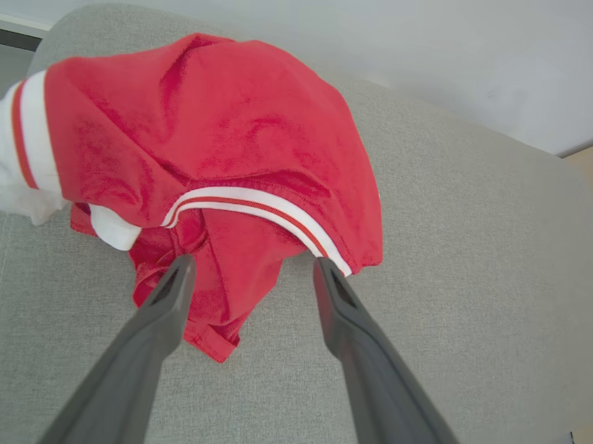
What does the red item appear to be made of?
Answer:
The red item appears to be made of soft fabric.
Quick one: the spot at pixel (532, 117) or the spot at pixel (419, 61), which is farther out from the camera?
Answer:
The spot at pixel (532, 117).
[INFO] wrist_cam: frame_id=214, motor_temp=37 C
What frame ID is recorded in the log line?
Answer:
The recorded frame ID is 214.
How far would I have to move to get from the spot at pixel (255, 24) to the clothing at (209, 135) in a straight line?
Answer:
484 mm.
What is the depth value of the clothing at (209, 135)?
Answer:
142 mm.
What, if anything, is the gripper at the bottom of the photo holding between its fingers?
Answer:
The gripper does not appear to be holding anything between its fingers.
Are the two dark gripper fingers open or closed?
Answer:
Open
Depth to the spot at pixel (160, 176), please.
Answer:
130 mm.
